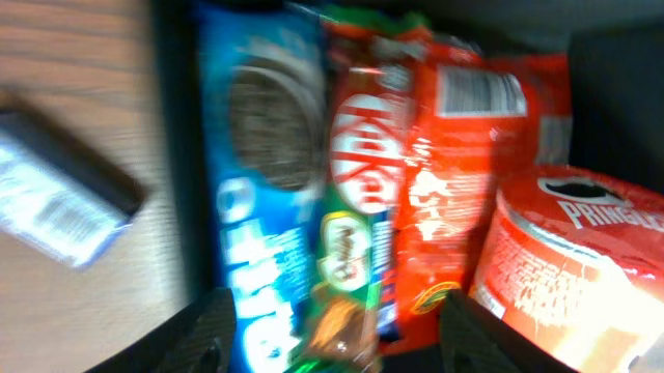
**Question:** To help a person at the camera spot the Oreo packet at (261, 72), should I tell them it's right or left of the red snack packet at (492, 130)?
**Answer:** Left

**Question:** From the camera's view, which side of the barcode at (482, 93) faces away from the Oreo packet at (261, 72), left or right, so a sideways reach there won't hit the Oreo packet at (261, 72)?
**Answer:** Right

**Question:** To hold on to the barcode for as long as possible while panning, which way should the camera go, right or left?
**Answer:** Right

